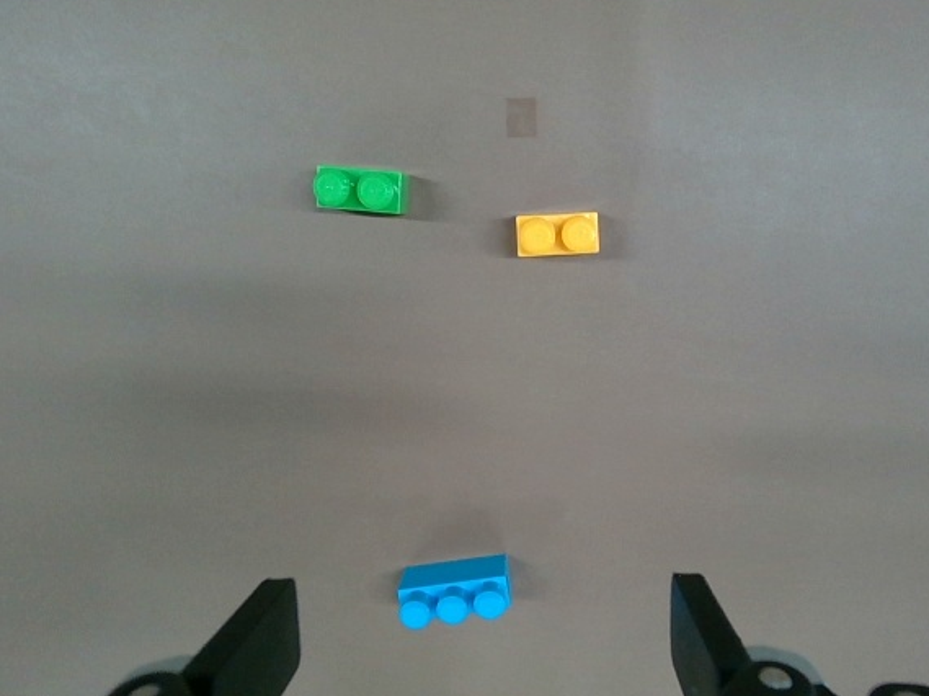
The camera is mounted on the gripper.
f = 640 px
I'd like to know the width of the green brick seen at (361, 190).
[A] 1.2 centimeters
[B] 2.0 centimeters
[C] 3.3 centimeters
[D] 0.8 centimeters
=> C
What's the grasp width for the yellow block seen at (542, 234)?
=> 3.0 centimeters
longest dimension the yellow block seen at (542, 234)
[A] 12.4 centimeters
[B] 6.0 centimeters
=> B
How long is the green brick seen at (361, 190)?
[A] 7.0 centimeters
[B] 20.4 centimeters
[C] 12.0 centimeters
=> A
Quick one: depth of the yellow block seen at (542, 234)?
[A] 87.9 centimeters
[B] 48.0 centimeters
[C] 26.2 centimeters
[D] 161.2 centimeters
=> B
